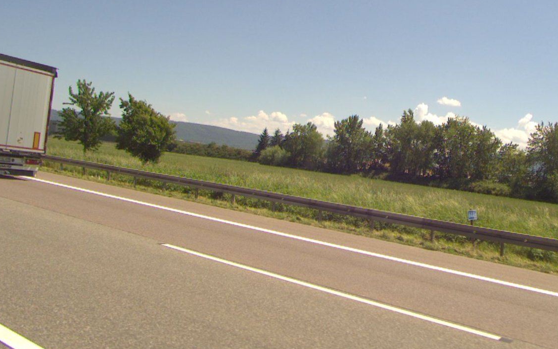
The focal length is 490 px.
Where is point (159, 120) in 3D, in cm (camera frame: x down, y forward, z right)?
(-321, 3209, -727)

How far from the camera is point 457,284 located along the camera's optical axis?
8.10 meters

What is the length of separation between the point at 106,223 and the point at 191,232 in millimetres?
1691

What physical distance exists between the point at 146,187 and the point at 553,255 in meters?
18.1

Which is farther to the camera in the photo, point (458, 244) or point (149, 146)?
point (149, 146)

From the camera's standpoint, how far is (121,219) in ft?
38.5

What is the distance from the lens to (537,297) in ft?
25.2

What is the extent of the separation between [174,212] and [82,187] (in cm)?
629

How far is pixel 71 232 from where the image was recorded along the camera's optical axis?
9283mm

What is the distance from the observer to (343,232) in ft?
47.4

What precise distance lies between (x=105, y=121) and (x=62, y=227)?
27.8 meters

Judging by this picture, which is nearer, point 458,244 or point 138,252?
point 138,252

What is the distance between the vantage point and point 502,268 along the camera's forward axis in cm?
1062

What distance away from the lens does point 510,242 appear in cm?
1177

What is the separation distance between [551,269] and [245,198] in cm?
1241

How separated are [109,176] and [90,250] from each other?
16936 millimetres

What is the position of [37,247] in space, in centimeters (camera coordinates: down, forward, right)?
(100, 754, -335)

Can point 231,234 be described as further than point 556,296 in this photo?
Yes

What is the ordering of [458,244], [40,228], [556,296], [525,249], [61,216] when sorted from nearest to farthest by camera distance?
[556,296]
[40,228]
[61,216]
[525,249]
[458,244]

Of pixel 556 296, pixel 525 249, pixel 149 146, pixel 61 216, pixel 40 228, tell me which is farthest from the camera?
pixel 149 146

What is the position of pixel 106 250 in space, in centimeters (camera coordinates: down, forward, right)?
(110, 777, -251)

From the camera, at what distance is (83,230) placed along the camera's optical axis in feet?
31.3

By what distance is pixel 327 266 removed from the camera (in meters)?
8.39
